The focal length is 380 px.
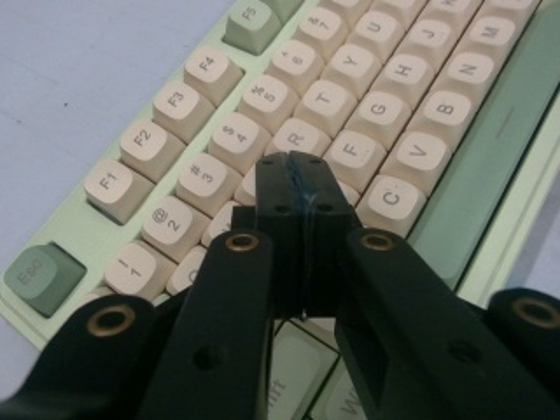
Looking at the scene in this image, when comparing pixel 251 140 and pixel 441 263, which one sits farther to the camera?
pixel 251 140

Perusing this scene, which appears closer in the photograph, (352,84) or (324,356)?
(324,356)

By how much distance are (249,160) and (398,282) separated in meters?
0.078

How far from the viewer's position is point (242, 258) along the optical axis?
0.072 m

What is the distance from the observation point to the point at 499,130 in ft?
0.402

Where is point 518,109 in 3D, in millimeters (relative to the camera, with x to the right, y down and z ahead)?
(77, -33, 124)

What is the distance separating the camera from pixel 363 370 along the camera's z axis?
7.1 cm

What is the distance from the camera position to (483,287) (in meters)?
0.111

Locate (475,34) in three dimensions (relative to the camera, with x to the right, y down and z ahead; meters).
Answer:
(0.070, -0.063, 0.138)

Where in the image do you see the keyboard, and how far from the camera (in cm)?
(385,112), 13.0 cm

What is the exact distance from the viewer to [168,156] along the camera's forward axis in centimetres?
13.5

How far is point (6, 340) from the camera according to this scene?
15.1 cm

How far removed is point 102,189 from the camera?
127 millimetres

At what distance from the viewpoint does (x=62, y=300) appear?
12.1 centimetres

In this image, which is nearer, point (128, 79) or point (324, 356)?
point (324, 356)

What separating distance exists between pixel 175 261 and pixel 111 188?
3.4 cm

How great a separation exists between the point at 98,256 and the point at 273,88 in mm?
85

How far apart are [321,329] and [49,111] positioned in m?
0.190
